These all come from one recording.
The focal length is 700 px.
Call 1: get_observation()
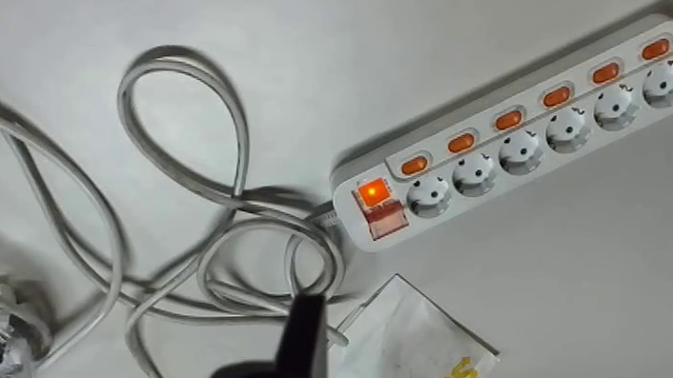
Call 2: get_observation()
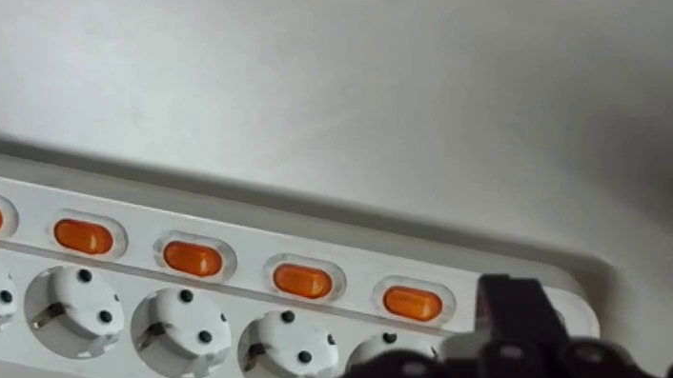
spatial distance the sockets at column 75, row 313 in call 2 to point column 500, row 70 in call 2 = 19.9 centimeters
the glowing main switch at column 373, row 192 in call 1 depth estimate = 58.5 centimeters
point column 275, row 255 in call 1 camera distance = 64.5 centimeters
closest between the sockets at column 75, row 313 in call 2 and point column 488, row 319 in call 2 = point column 488, row 319 in call 2
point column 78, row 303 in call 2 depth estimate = 29.5 centimeters
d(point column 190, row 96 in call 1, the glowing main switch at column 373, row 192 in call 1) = 16.6 centimeters
